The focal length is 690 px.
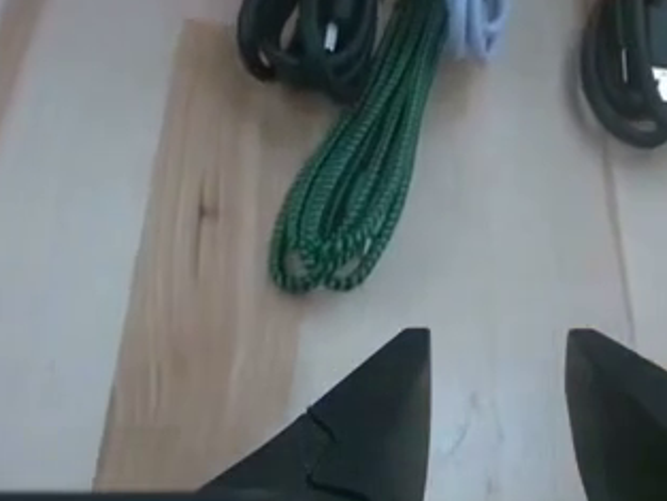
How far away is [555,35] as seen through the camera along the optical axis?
230mm

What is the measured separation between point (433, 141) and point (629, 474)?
13.7 cm

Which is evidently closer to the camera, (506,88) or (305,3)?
(305,3)

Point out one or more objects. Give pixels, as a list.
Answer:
- green cable (371, 148)

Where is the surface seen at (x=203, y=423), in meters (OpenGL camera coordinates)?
(-0.028, -0.038, -0.158)

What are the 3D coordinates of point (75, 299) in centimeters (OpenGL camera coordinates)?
(-5.6, -1.1, -16.4)

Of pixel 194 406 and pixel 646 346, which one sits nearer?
pixel 194 406

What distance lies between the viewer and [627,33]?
21.3 cm

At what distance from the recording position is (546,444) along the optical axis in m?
0.171

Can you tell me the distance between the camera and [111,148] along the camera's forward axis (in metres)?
0.180

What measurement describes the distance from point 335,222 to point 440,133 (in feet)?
0.180

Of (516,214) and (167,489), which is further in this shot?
(516,214)

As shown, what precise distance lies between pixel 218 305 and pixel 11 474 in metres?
0.053

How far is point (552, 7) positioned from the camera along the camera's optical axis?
0.773 ft

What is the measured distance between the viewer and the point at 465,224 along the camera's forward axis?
0.192 meters

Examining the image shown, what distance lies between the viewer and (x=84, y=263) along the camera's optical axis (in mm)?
168

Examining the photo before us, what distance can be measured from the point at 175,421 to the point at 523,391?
8.5cm

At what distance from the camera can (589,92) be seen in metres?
0.212
